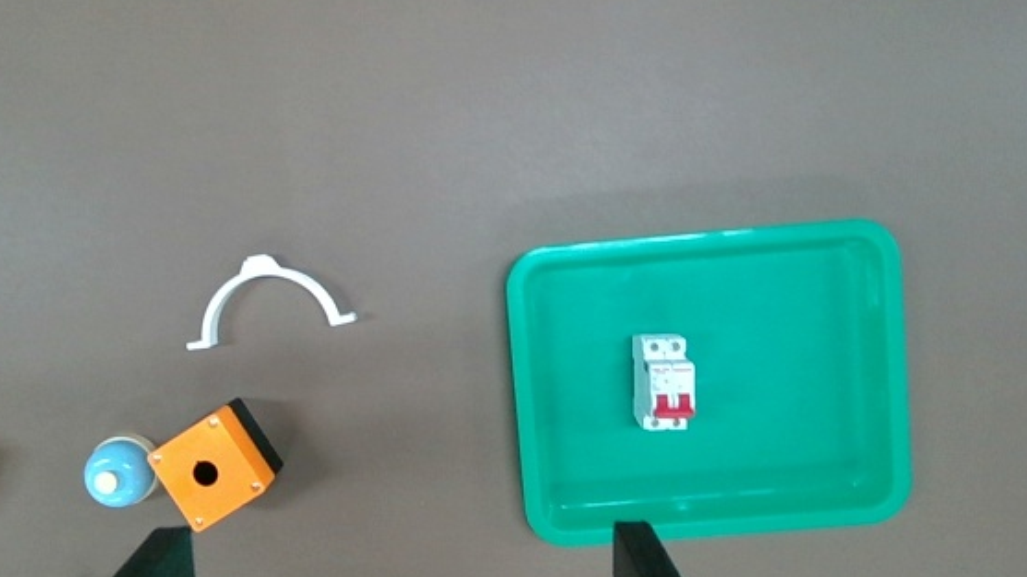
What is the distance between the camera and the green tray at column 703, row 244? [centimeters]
~61 centimeters
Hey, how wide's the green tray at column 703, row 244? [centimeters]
~34 centimeters
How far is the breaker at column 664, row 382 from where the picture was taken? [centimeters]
~57 centimeters
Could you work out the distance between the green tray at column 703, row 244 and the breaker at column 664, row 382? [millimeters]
~125 millimeters
